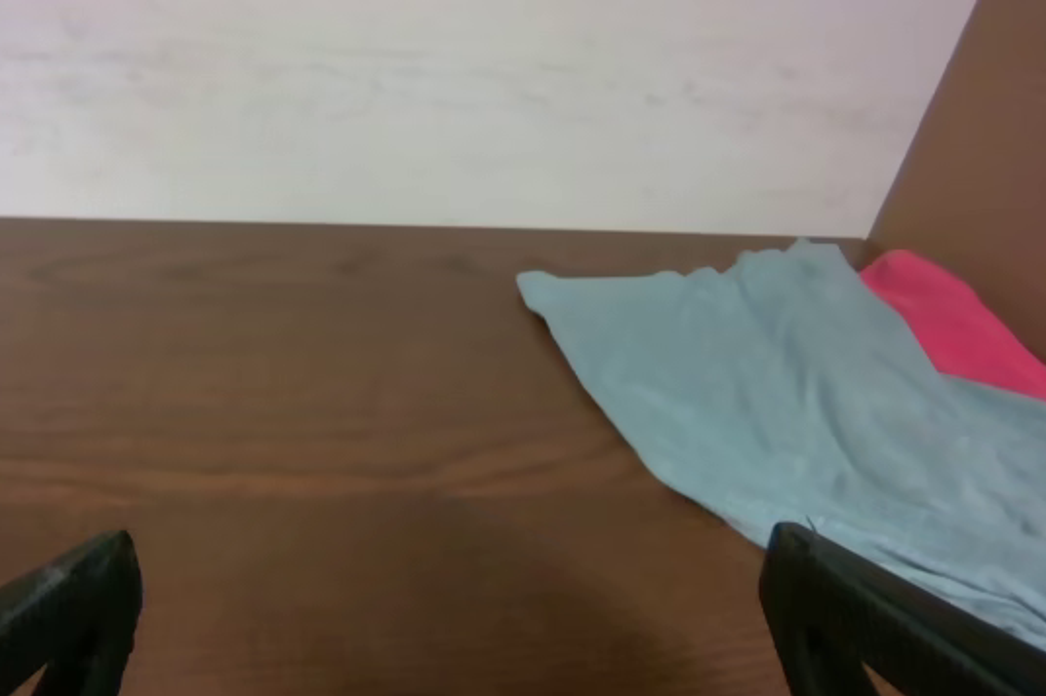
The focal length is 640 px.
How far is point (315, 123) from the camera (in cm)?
53.5
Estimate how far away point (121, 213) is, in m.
0.57
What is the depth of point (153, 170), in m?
0.55
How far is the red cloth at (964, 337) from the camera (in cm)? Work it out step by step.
Actual size ≈ 15.5 cm
Edges: (878, 257), (1028, 397)
Size in the image = sqrt((1028 - 878)^2 + (397 - 257)^2) = 205 px
Depth = focal length * actual size / size in the image = 640 * 15.5 / 205 = 48.4 cm
